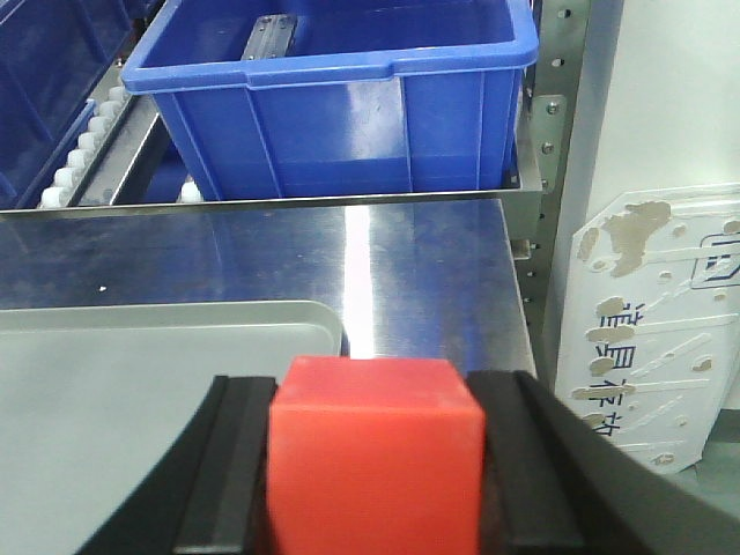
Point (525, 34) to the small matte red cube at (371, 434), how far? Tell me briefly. Around 446 mm.
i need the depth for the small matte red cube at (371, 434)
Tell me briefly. Roughly 88 mm.
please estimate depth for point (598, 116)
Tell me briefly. Maybe 729 mm.
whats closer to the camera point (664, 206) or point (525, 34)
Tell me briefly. Point (525, 34) is in front.
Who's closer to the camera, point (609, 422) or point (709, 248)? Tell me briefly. Pretty sure it's point (709, 248).
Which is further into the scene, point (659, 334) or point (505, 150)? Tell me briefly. Point (659, 334).
